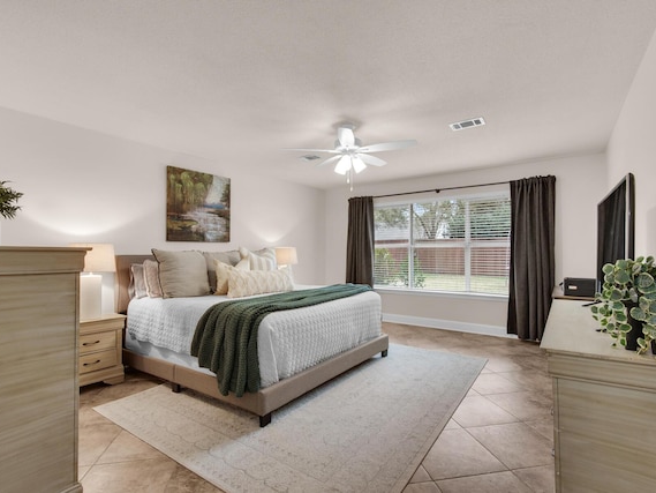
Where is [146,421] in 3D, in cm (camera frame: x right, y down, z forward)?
(-128, 124, 245)

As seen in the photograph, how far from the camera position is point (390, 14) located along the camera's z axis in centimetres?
176

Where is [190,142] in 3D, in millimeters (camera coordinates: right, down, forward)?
(-1509, -1143, 3807)

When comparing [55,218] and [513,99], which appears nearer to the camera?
[513,99]

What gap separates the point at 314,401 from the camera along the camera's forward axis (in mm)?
2752

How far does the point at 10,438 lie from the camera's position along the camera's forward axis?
4.48 feet

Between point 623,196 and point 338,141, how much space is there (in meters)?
2.17

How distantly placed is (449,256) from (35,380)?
4973mm

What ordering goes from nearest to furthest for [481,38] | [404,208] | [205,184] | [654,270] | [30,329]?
[654,270] < [30,329] < [481,38] < [205,184] < [404,208]

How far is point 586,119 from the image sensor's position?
121 inches

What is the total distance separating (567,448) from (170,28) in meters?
2.62

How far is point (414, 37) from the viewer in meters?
1.93

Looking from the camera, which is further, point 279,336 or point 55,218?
point 55,218

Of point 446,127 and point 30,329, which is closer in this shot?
point 30,329

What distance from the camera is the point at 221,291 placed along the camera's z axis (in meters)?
3.58

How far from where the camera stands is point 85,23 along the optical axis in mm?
1861

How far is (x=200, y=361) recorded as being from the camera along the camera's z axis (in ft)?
8.42

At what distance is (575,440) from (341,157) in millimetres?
2883

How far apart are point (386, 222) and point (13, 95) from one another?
15.8 feet

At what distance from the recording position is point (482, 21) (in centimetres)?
180

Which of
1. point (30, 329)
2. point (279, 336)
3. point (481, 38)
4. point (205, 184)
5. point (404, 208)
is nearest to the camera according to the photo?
point (30, 329)

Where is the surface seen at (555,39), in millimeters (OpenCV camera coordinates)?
(1295, -1176, 1937)

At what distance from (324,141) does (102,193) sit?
2.34 m
